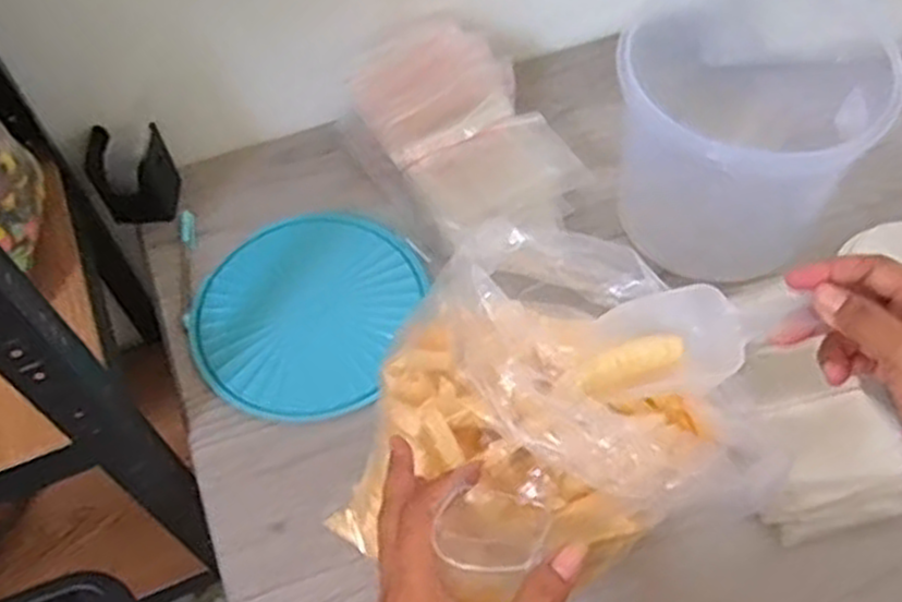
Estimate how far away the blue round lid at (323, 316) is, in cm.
76.9
